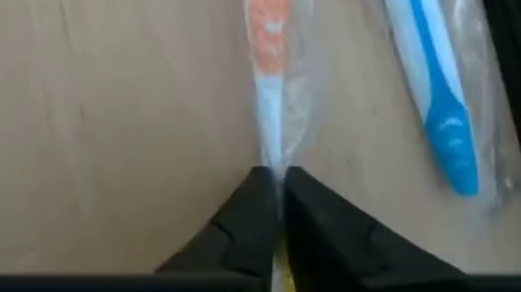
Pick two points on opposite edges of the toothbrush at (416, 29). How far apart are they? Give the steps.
True size ≈ 1.3 cm
Edges: (395, 36), (444, 22)
Size in the image = √((444 − 395)² + (36 − 22)²) = 51 px
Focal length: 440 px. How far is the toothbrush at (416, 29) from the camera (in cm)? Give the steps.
Depth = focal length × true size ÷ size in the image = 440 × 1.3 ÷ 51 = 11.2 cm
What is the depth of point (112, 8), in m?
0.097
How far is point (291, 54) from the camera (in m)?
0.106
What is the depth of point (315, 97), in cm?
10.7
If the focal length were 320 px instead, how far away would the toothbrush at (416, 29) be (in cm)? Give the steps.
Depth = focal length × true size ÷ size in the image = 320 × 1.3 ÷ 51 = 8.2 cm
